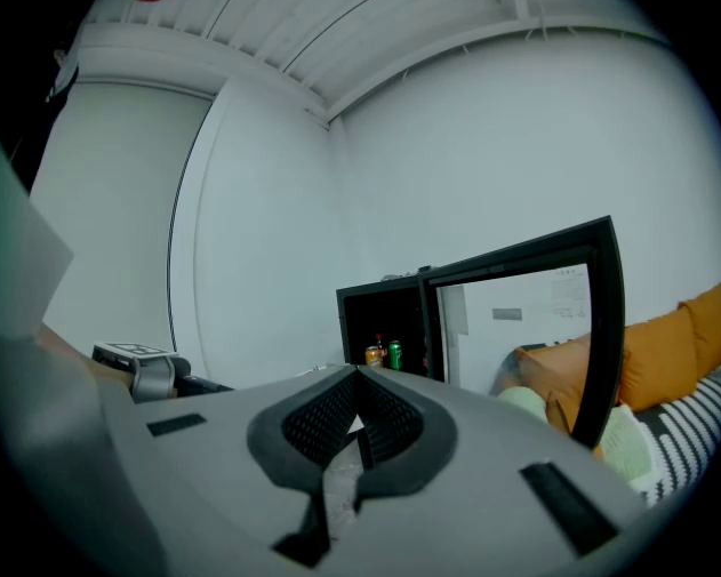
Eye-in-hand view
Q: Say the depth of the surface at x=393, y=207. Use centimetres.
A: 100.9 centimetres
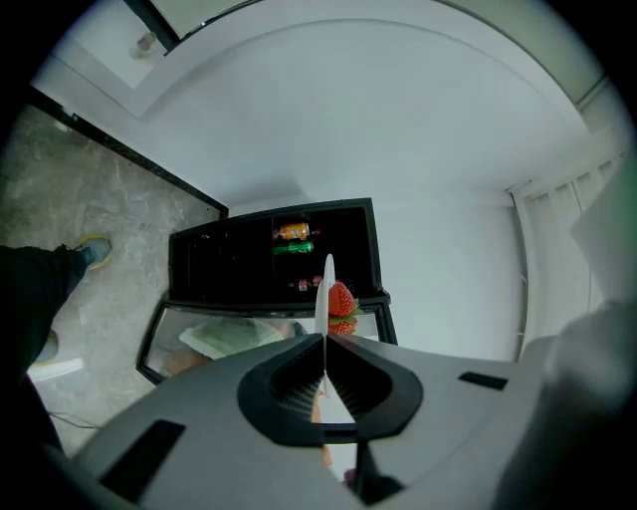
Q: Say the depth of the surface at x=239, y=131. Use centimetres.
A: 45.2 centimetres
